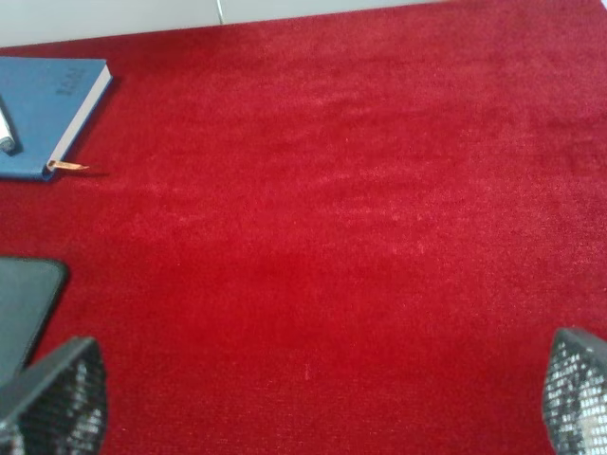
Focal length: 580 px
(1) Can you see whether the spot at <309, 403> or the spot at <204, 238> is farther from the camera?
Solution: That would be the spot at <204, 238>.
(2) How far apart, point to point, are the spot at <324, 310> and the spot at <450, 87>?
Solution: My estimate is 10.8 inches.
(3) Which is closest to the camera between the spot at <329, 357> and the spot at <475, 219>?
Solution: The spot at <329, 357>.
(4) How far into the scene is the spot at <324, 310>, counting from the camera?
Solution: 16.4 inches or so.
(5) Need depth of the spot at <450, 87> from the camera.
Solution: Depth: 22.1 inches.
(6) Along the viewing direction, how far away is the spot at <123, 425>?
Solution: It's about 14.7 inches away.
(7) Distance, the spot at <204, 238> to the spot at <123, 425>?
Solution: About 6.0 inches, straight-line.
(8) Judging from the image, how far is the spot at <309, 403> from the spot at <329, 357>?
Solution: The distance is about 1.3 inches.
